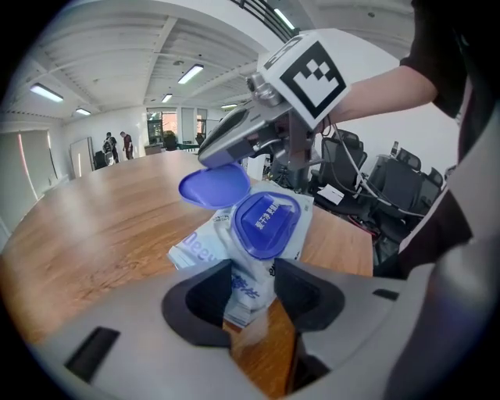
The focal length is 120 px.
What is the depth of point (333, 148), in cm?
122.1
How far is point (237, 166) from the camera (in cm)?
19.4
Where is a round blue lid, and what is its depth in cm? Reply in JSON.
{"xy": [212, 187], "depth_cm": 15.9}
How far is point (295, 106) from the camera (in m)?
0.083
